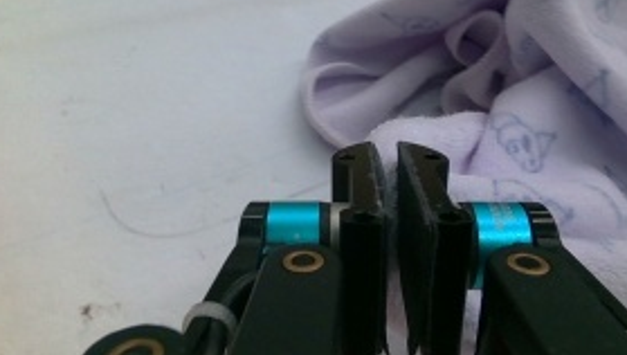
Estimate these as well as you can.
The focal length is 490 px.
Query: Check: the point at (102, 266) nearer than 30 centimeters to camera? Format: JSON
Result: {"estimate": true}
Query: How far away does the point at (482, 264) sit from the point where this was shot? I need it in centimeters. Format: JSON
Result: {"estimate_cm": 7.9}
Query: How far does the point at (580, 333) lie from the point of view of this shot? I need it in centimeters. Format: JSON
Result: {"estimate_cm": 5.5}
Query: what's the real distance the point at (102, 266) to the point at (59, 326)
I need it in centimeters. Format: JSON
Result: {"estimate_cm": 2.5}
Query: Checking: how far is the point at (241, 302) from the point at (383, 225)? I need it in centimeters. Format: JSON
Result: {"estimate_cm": 2.5}
Query: farther from camera: the point at (207, 108) than the point at (59, 326)? Format: JSON
Result: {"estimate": true}
Query: Compute the norm of the vector from the point at (482, 264) to the point at (207, 108). I need it in centimeters. Format: JSON
Result: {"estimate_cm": 19.4}
